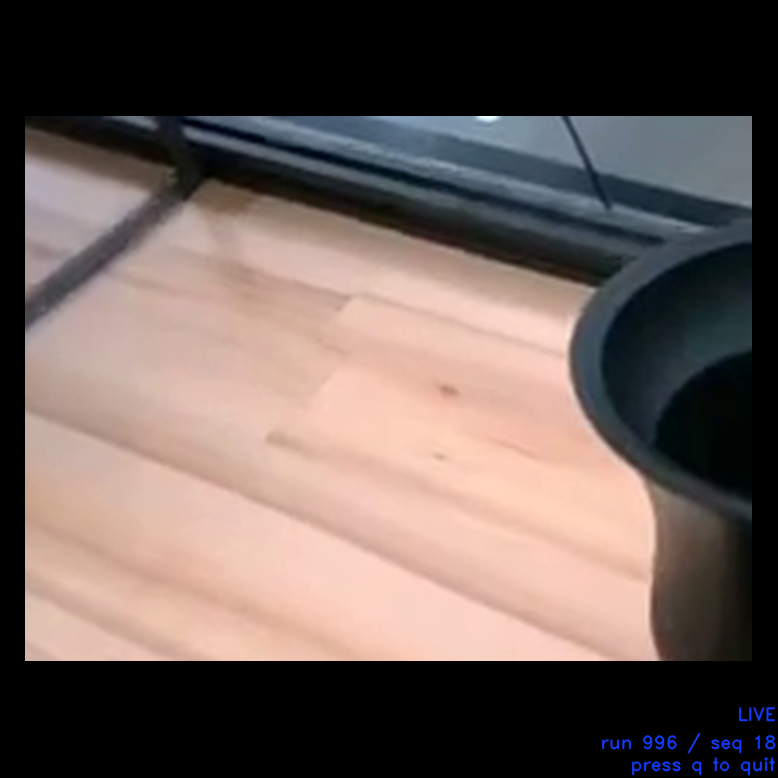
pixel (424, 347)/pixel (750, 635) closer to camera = pixel (750, 635)
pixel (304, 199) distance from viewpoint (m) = 0.485
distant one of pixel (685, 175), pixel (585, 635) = pixel (685, 175)
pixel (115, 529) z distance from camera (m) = 0.381
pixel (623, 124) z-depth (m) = 2.002
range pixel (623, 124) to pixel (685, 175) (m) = 0.205
